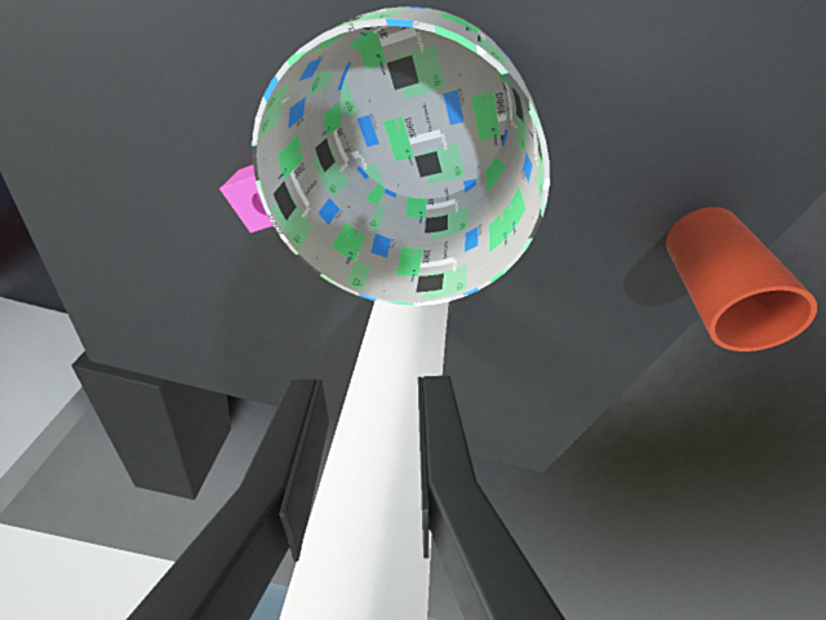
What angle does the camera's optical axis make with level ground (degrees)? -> 47
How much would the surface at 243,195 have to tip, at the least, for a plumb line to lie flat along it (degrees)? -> 90
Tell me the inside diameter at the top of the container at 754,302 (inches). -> 2.2
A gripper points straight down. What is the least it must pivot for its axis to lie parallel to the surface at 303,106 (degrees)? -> 7
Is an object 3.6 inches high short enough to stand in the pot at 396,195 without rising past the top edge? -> Yes
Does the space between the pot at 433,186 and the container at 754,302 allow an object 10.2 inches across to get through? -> No
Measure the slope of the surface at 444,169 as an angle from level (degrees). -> 0
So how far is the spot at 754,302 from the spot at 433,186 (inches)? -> 11.1
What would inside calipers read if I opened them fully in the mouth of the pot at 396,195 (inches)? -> 6.7
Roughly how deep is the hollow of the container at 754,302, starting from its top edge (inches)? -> 4.2
